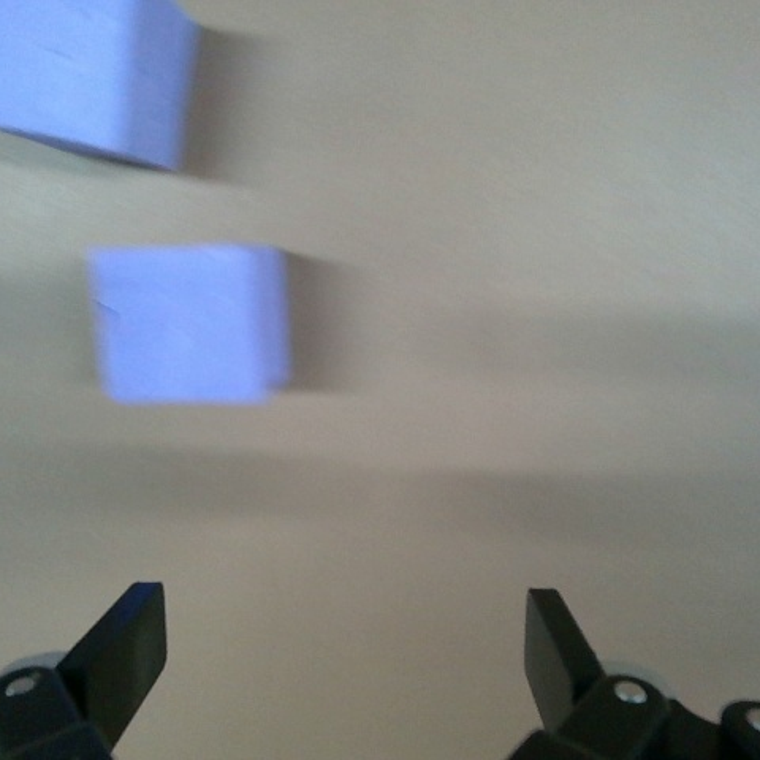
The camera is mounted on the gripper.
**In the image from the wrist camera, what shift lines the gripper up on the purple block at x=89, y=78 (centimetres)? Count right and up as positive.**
(-9.1, 16.4)

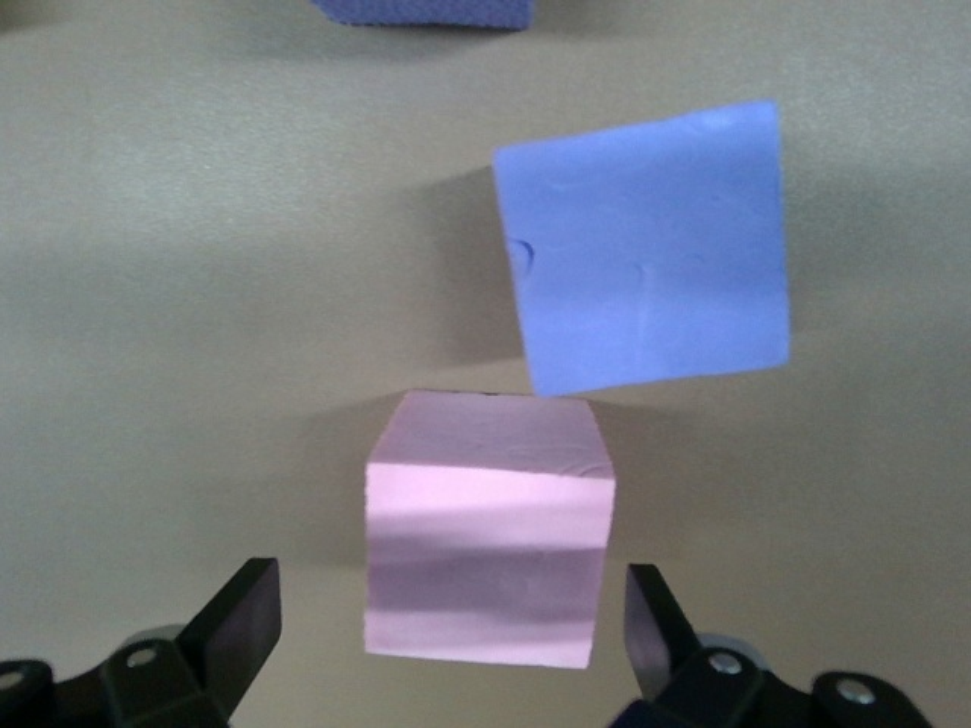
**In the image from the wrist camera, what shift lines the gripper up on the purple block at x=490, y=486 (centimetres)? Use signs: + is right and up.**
(1.0, 3.6)

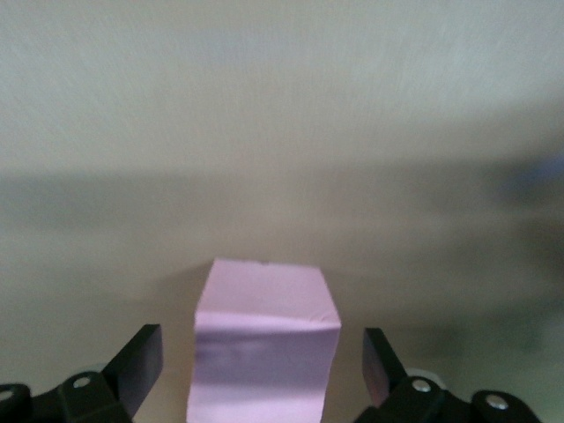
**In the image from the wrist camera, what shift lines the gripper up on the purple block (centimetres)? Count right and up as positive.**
(0.4, 2.0)

